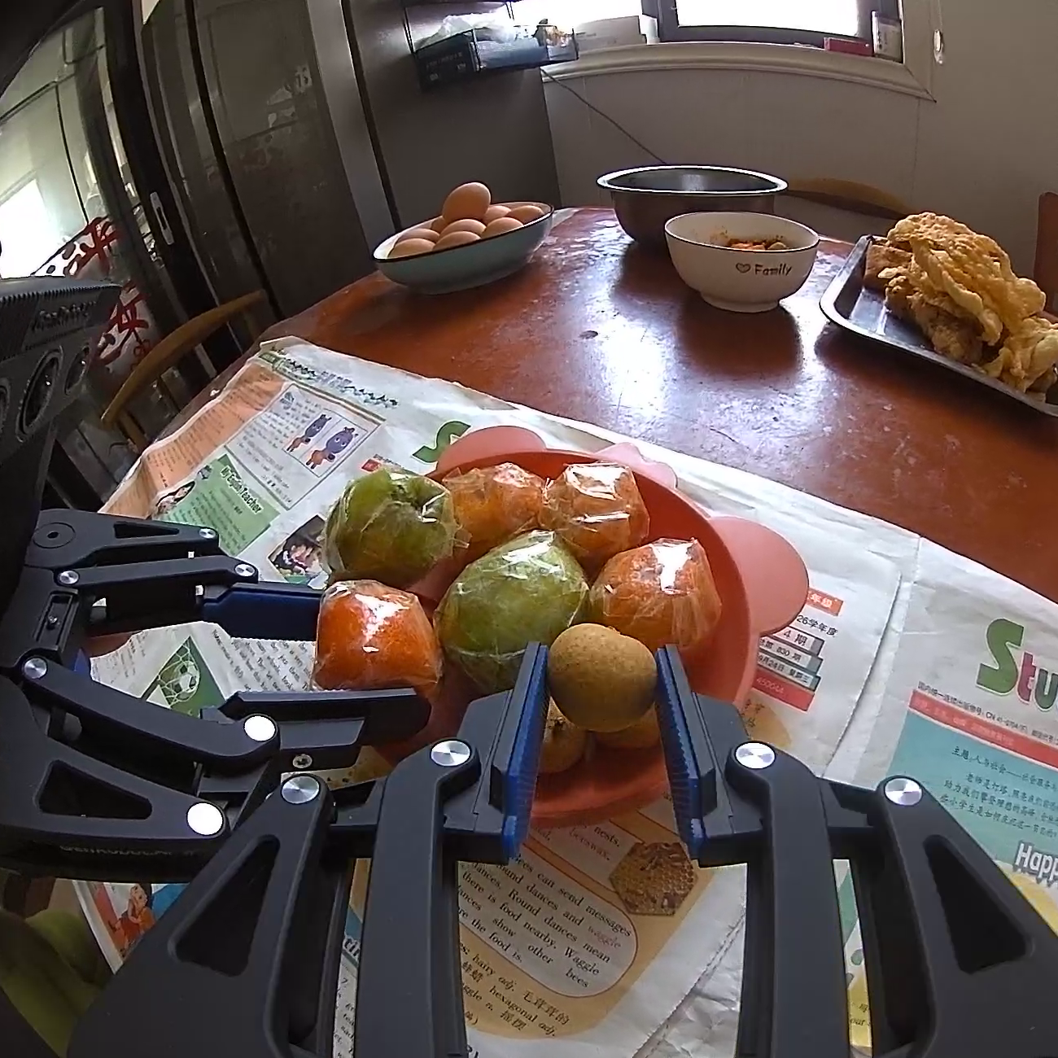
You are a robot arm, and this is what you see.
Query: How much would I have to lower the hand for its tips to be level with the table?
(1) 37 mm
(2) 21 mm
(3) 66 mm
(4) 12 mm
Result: 1
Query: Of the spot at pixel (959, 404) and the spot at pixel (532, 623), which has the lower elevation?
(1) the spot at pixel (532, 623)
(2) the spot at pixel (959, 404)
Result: 2
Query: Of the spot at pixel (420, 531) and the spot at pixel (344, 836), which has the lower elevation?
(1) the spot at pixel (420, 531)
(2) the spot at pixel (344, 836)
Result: 1
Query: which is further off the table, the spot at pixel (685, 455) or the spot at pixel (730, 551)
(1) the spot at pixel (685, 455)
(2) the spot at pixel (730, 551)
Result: 2
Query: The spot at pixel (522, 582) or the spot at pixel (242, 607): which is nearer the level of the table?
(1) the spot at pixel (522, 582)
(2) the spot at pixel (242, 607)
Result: 1
